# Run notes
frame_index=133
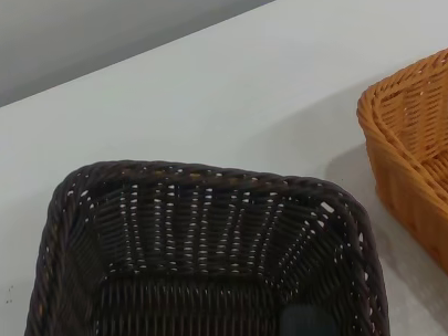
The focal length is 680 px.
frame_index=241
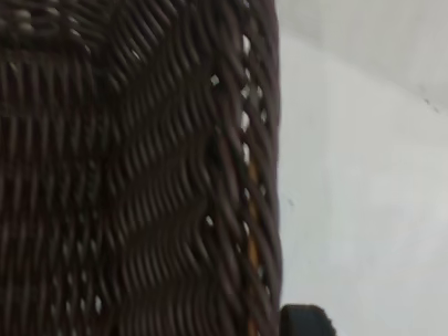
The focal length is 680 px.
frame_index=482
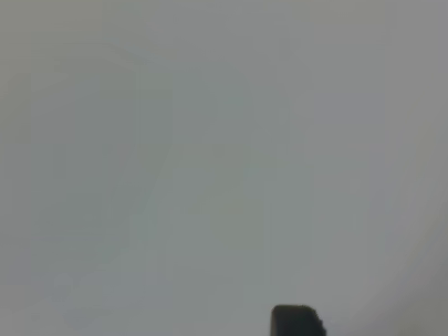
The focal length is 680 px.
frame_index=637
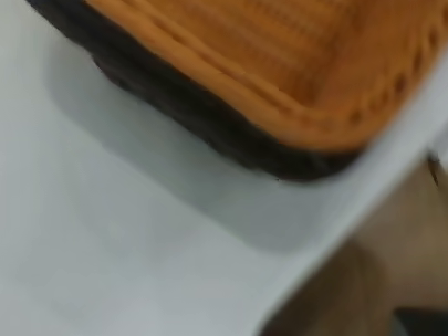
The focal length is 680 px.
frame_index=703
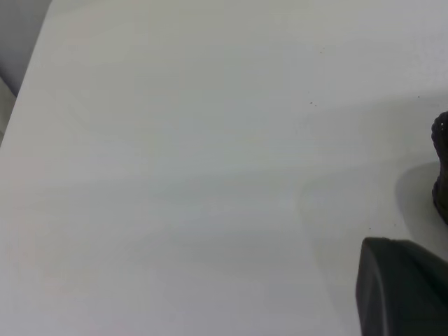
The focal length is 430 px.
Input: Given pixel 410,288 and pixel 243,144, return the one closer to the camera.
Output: pixel 410,288
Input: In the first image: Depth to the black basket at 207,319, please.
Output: approx. 19.1 inches
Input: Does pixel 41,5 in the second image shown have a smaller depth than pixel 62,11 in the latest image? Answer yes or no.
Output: yes
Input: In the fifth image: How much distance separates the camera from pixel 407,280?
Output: approx. 4.0 inches
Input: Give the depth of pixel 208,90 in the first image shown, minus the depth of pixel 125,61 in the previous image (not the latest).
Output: 11.8 inches
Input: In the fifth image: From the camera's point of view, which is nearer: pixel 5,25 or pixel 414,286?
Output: pixel 414,286
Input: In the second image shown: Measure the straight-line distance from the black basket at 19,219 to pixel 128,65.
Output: approx. 2.9 inches
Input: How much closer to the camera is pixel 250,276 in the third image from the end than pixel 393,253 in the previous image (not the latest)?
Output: 24.4 inches
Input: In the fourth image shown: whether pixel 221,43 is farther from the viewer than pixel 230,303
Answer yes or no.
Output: yes
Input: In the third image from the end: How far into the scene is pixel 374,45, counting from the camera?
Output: approx. 31.6 inches
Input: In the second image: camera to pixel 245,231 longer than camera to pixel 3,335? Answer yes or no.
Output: no
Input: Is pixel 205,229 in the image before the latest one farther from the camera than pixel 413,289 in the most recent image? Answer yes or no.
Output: yes
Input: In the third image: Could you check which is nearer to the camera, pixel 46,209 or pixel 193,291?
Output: pixel 46,209
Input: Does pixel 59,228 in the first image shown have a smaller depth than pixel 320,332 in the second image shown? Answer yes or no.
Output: no
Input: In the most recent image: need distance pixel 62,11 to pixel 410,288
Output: approx. 21.8 inches
